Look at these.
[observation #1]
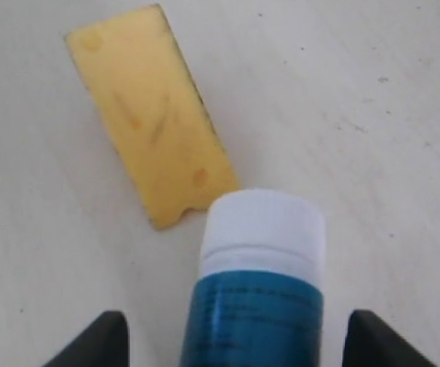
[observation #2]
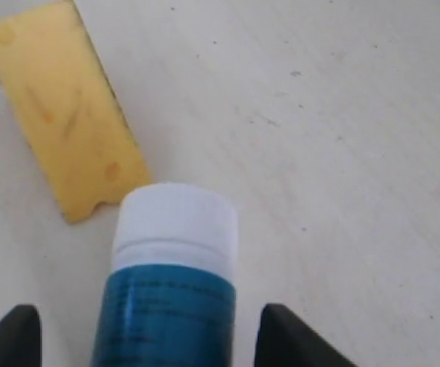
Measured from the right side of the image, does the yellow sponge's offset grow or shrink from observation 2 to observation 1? shrink
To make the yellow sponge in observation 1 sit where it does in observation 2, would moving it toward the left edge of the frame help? yes
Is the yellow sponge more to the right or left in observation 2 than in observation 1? left
